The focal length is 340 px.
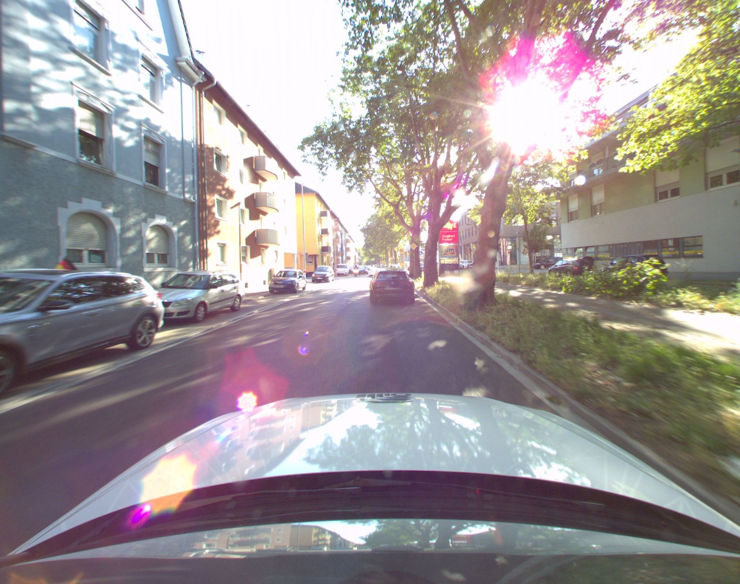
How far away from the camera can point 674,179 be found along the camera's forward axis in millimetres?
22439

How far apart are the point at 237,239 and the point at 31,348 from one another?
1819 cm

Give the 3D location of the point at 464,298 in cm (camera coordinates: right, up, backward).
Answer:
(269, -16, -958)

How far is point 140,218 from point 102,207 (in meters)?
1.84

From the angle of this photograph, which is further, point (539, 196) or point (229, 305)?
point (539, 196)

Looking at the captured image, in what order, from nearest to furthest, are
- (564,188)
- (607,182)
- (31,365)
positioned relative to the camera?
(31,365) → (607,182) → (564,188)

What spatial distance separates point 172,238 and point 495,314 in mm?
14612

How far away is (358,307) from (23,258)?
9.41m

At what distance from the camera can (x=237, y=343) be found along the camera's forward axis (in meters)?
7.30

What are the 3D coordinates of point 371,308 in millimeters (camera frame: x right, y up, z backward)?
(70, -543, -11972)

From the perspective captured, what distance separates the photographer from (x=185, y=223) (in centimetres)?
1661

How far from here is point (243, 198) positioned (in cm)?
2334

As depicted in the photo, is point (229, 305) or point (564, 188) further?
point (564, 188)

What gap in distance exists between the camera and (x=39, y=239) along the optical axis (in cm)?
961

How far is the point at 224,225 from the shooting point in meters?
20.5

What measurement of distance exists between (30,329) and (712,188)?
1208 inches

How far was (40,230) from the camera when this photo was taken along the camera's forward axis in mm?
9602

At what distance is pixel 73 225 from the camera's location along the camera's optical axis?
427 inches

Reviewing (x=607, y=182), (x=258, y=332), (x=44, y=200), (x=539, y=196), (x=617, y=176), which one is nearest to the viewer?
(x=258, y=332)

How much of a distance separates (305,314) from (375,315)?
241 cm

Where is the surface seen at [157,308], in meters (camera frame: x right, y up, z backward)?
(-4.66, -0.33, -7.63)

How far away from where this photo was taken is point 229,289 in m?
12.3

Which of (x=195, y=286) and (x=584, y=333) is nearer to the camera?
(x=584, y=333)
